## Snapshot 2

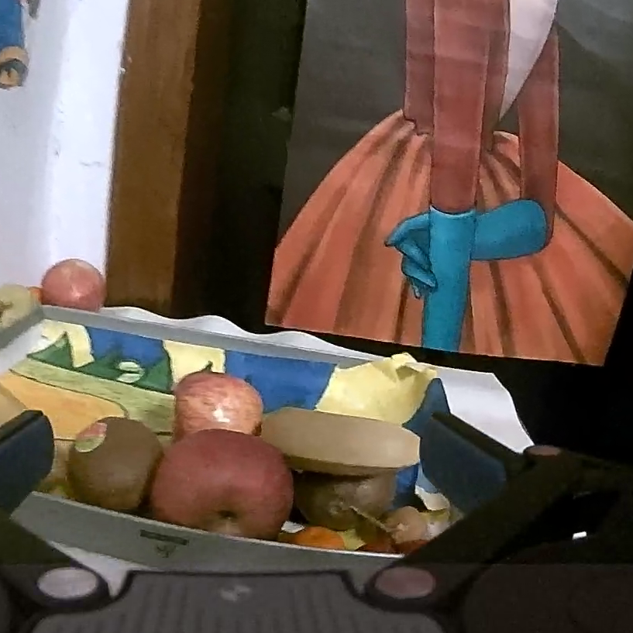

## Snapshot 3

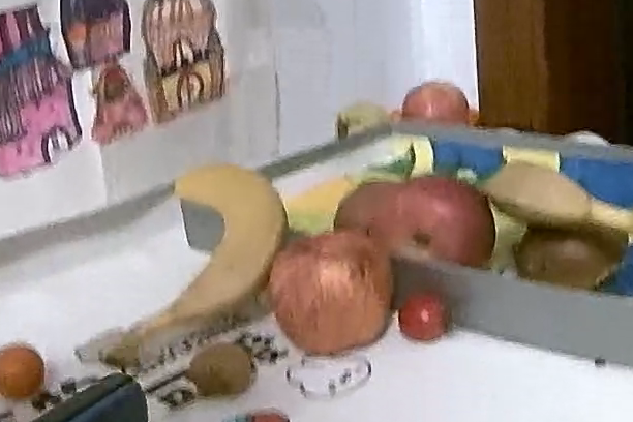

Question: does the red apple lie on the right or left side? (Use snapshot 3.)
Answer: Right.

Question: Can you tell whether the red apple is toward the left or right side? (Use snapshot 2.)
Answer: Left.

